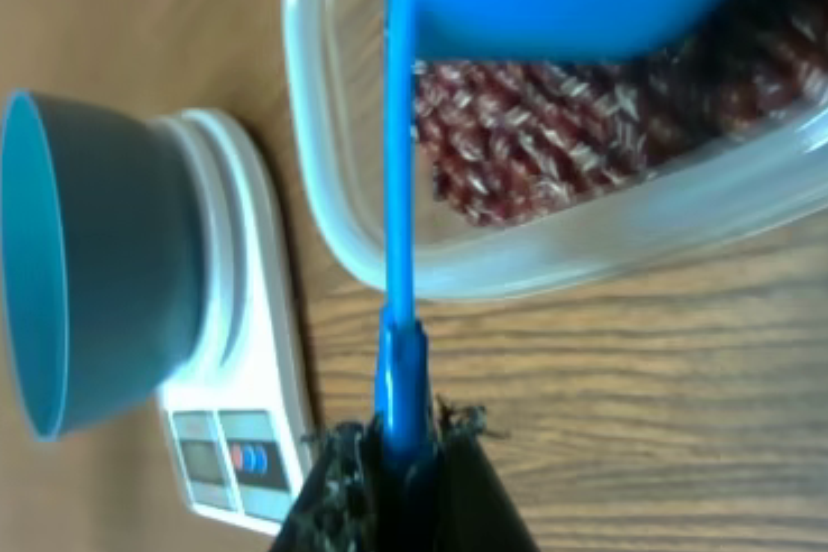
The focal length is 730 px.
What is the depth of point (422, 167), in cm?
20.2
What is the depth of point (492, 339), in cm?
24.8
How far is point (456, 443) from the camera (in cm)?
8.4
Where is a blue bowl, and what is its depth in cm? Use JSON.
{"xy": [102, 265], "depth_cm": 29.0}
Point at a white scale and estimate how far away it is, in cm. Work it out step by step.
Position in the image: (236, 398)
Endpoints: (189, 110), (253, 527)
Size in pixels = sqrt((253 - 189)^2 + (527 - 110)^2) = 422 px
Real size ≈ 21.3 cm
Depth = focal length * real size / size in pixels = 730 * 21.3 / 422 = 36.8 cm
